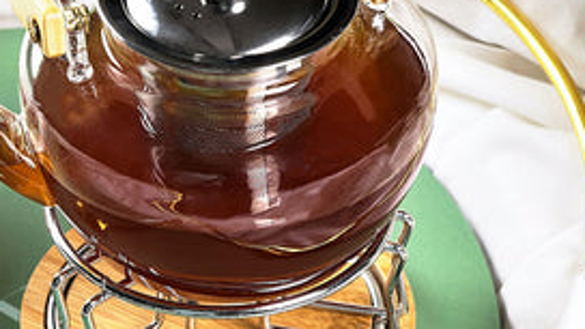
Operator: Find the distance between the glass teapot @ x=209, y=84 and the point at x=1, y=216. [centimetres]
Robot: Estimated: 20.3 cm.
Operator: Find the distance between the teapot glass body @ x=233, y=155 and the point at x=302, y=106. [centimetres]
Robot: Estimated: 3.1 cm.
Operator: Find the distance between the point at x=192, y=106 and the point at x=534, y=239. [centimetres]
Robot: Estimated: 22.4 cm.
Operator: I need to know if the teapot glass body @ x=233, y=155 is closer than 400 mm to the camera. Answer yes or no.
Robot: No.
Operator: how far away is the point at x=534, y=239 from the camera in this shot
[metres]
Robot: Roughly 0.876 m.
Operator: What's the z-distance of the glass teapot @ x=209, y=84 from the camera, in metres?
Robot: Estimated at 0.698 m.
